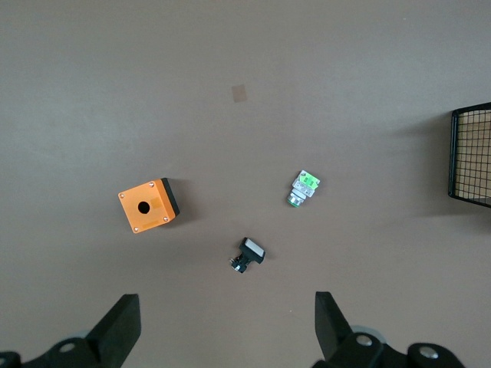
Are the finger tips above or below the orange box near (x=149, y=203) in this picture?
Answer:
Below.
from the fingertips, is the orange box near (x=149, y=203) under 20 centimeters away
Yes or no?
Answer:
No.
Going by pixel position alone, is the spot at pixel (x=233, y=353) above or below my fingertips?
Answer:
Below.
